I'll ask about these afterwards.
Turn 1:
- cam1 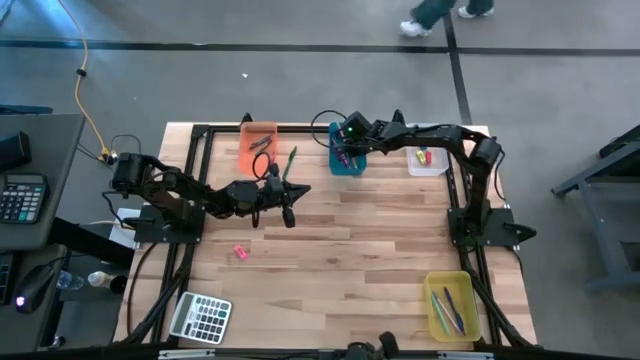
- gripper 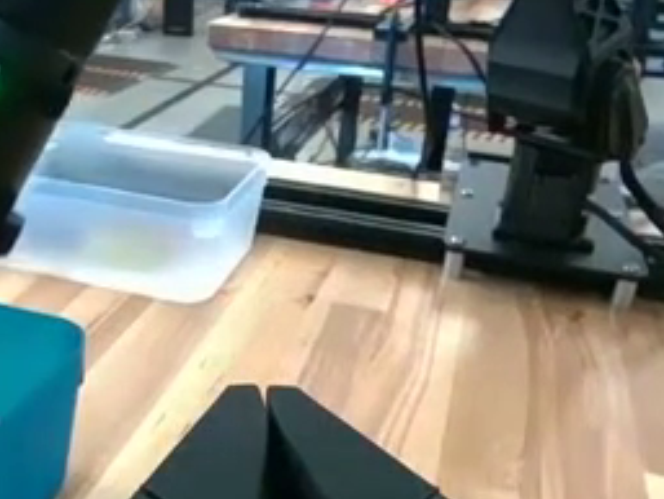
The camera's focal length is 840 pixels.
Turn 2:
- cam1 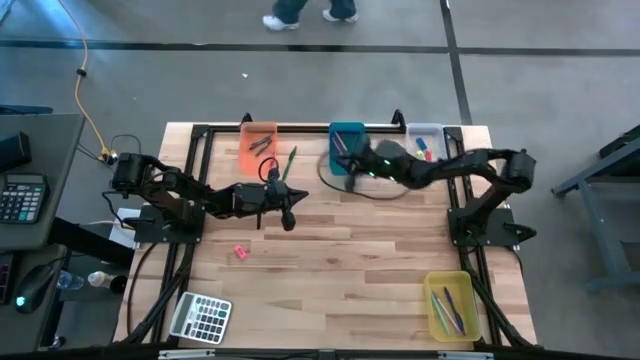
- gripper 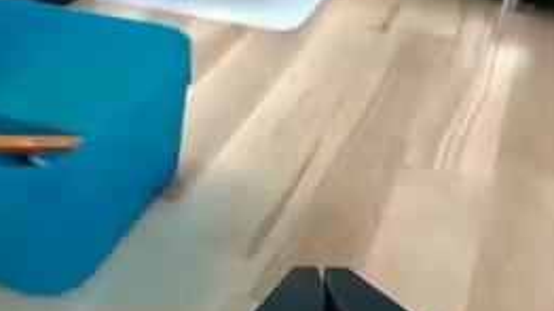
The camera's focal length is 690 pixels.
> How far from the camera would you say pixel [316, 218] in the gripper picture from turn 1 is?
Roughly 61 centimetres from the viewpoint.
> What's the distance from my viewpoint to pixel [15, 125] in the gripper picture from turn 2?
The camera is 37 centimetres from pixel [15, 125] in the gripper picture from turn 2.
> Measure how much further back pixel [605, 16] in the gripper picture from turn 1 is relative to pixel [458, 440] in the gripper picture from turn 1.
That's about 13 centimetres.
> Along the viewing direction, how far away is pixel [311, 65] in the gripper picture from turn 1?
The camera is 163 centimetres from pixel [311, 65] in the gripper picture from turn 1.
